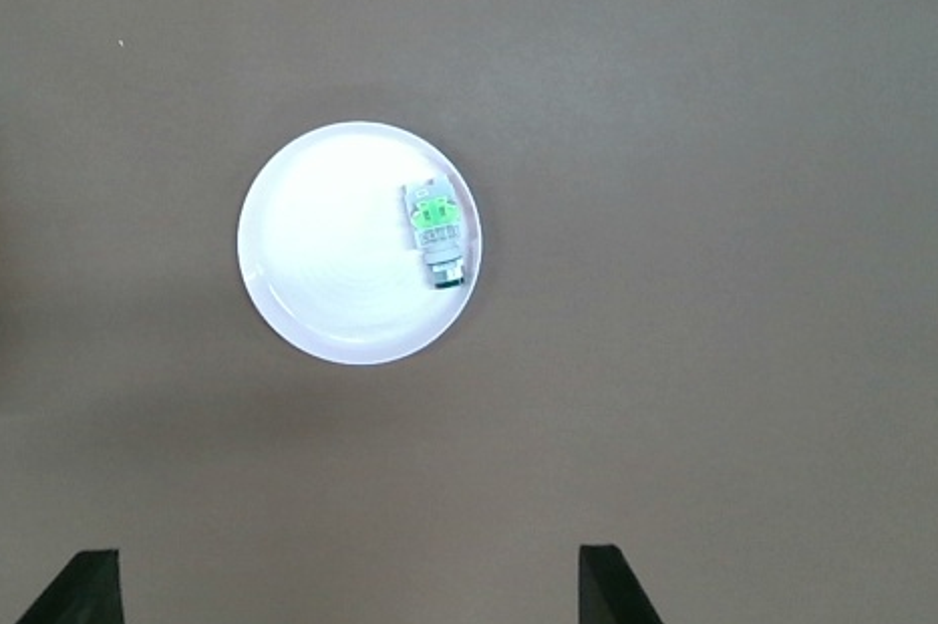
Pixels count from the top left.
Prompt: I need to point straight at the white plate at pixel (331, 264). How much left/right, how much up/down in inches? Leave out the unit. Positive means left and down.
Response: (1.5, -0.8)

Prompt: Measured only along the gripper's pointing direction, how far away from the fingertips is the white plate at pixel (331, 264) in inches? Leave out the unit.
Response: 17.6

